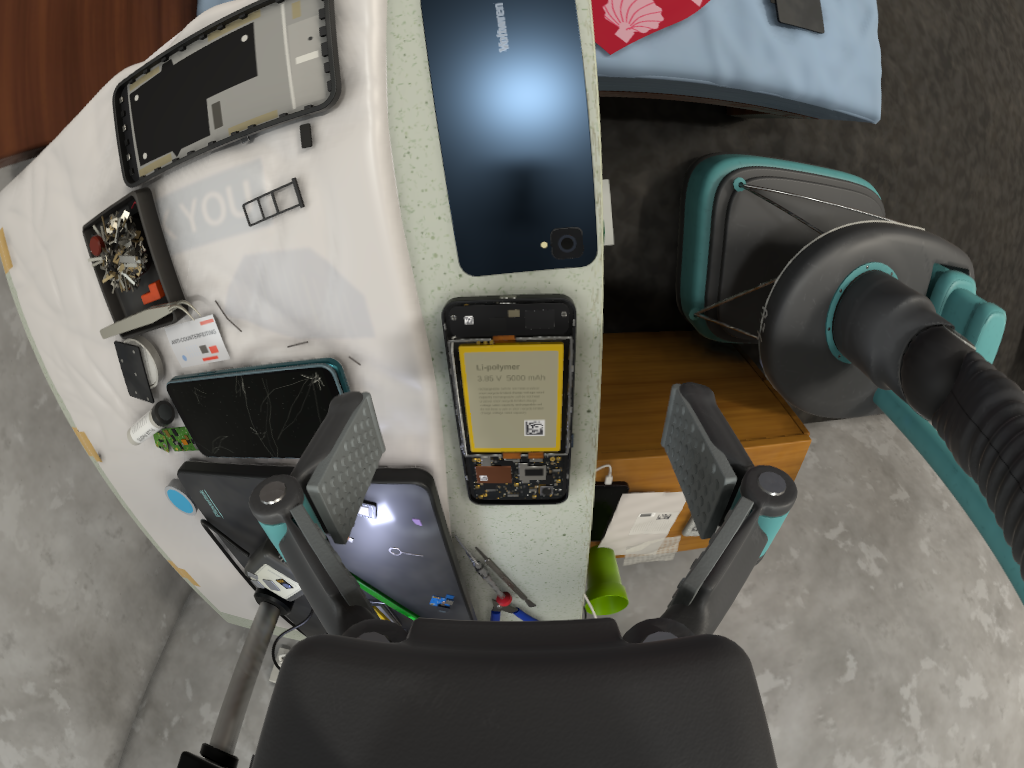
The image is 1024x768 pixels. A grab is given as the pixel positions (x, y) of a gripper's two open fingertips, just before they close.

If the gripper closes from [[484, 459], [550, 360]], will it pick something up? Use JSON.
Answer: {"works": false, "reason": "too_narrow"}

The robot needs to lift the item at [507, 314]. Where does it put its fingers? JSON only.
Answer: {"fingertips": [[445, 416], [584, 413]]}

